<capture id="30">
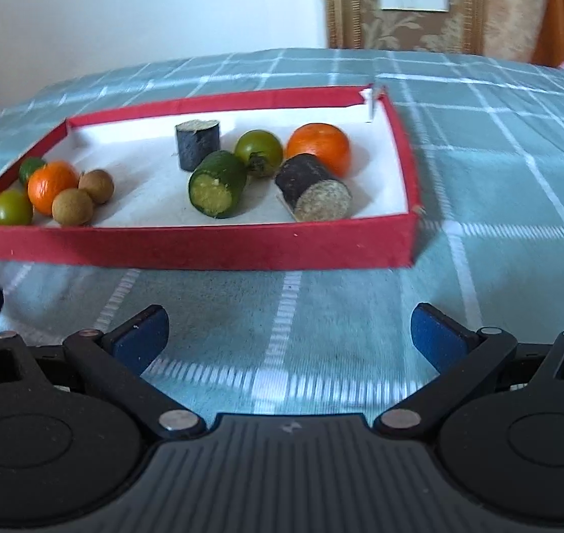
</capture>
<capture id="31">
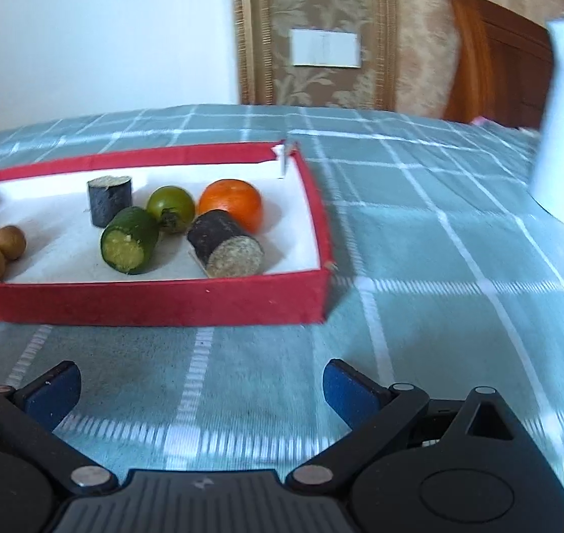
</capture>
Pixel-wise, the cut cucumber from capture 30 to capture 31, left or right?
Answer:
left
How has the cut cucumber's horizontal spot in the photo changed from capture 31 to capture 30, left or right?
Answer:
right
